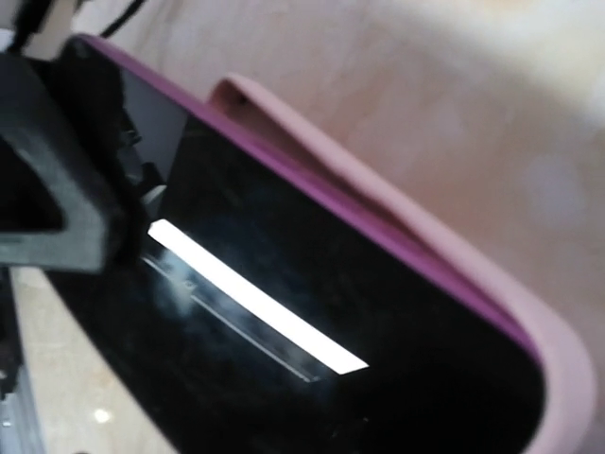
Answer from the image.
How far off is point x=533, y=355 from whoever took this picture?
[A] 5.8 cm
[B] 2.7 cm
A
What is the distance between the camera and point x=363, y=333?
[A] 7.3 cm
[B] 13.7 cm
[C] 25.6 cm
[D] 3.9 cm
A
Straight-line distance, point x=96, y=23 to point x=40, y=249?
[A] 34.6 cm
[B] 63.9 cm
A
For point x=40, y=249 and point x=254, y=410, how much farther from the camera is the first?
2.7 cm.
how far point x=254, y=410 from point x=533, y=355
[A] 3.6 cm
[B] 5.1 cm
B
